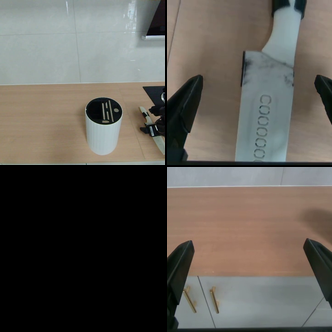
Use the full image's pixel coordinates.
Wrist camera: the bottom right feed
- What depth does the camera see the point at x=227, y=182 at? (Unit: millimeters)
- Seen from the camera, the point at x=227, y=182 lies at a depth of 811 millimeters.
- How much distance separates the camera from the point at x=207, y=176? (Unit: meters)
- Seen from the camera, the point at x=207, y=176 lies at a depth of 0.780 meters.
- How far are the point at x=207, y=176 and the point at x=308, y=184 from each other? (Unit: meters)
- Between the point at x=207, y=176 and the point at x=308, y=184, the distance is 0.555 meters.
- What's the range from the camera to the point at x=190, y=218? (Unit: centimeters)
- Looking through the camera, the point at x=190, y=218 is about 56.2 centimeters away.
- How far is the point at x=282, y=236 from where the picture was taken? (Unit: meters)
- From the lens, the point at x=282, y=236 is about 0.497 meters away.
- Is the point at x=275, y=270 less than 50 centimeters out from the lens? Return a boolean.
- True
